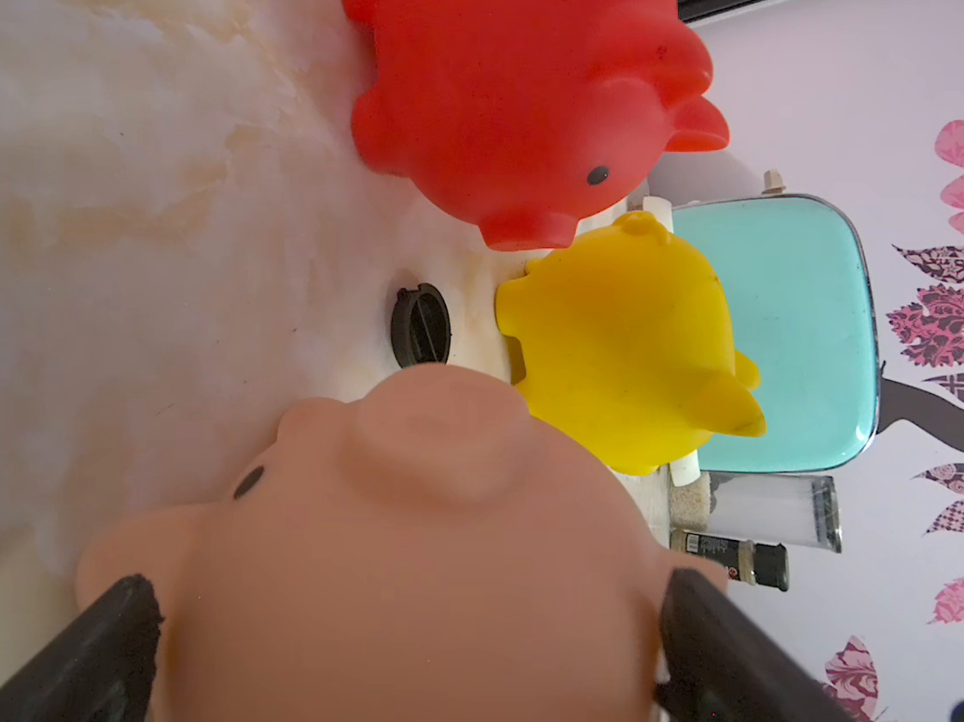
- Compared with the yellow piggy bank at x=624, y=342, does the red piggy bank at x=517, y=49 have more room between it and the photo's bottom edge?
= yes
- If the two objects were actually the same size, which would look bigger in the image, the yellow piggy bank at x=624, y=342 or the peach-pink piggy bank at x=399, y=591?
= the peach-pink piggy bank
- If the arm drove the camera straight at either of the peach-pink piggy bank at x=399, y=591 or the yellow piggy bank at x=624, y=342 at the same speed, which would leave more time to stop before impact?
= the yellow piggy bank
- If the peach-pink piggy bank at x=399, y=591 were nudged slightly to the right from the camera's view, would the peach-pink piggy bank at x=399, y=591 and the yellow piggy bank at x=624, y=342 end up further apart or closer together?
= closer together
- Using column numbers that increase to the right, is the column of the peach-pink piggy bank at x=399, y=591 the smaller number compared with the yellow piggy bank at x=624, y=342?
= yes
